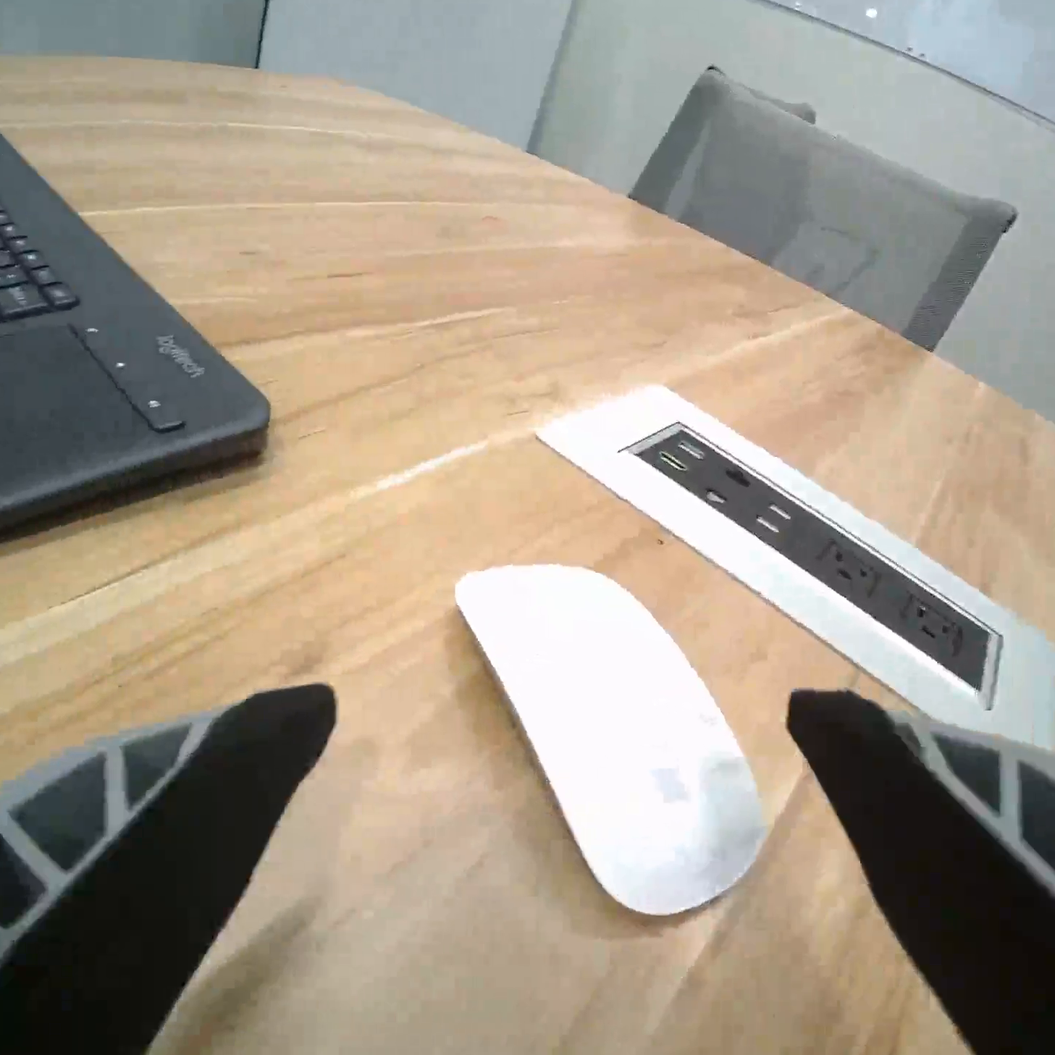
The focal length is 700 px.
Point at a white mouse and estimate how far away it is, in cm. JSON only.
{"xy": [638, 751], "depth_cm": 17.2}
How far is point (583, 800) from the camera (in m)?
0.16
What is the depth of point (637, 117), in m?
2.64
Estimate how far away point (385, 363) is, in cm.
32.1
